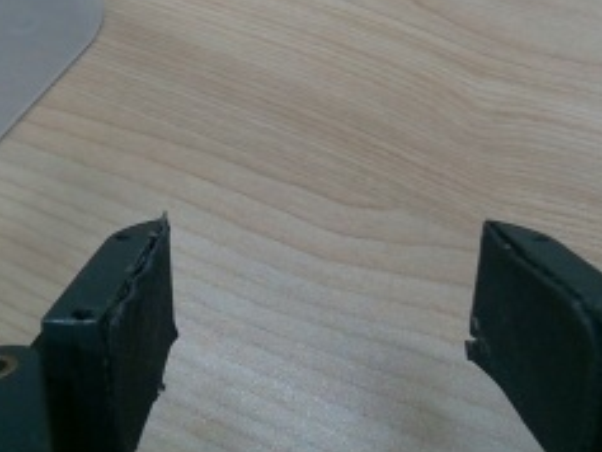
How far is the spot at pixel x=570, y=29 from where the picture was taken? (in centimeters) 19.8
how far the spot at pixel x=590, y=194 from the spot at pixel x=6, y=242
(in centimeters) 16.6
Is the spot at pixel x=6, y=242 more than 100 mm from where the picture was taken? Yes
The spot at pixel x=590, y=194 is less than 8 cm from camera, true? No
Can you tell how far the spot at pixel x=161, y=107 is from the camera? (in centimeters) 17.6
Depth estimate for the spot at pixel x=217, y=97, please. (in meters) 0.179
